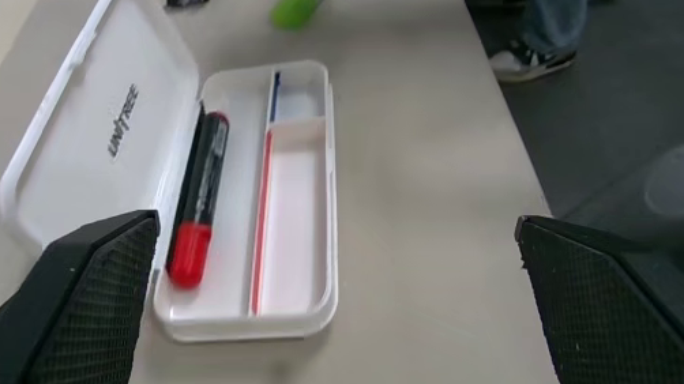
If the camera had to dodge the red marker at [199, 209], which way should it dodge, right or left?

Right.

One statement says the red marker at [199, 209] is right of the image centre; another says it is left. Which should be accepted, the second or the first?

The second.

